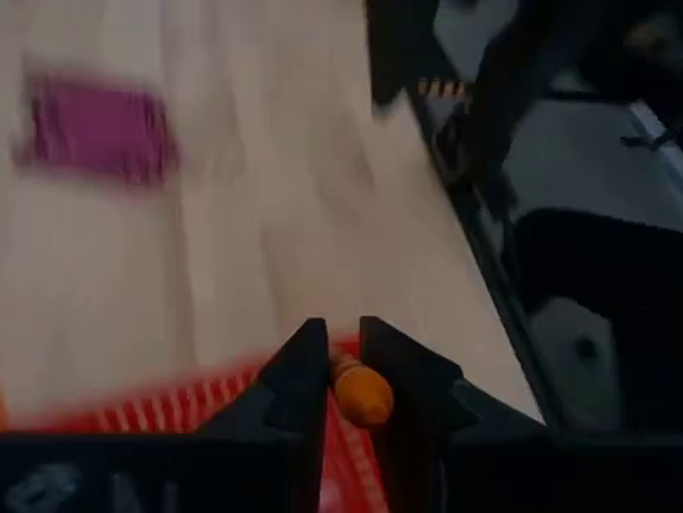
Euclidean distance to the orange crayon from fingertips = 0.034m.
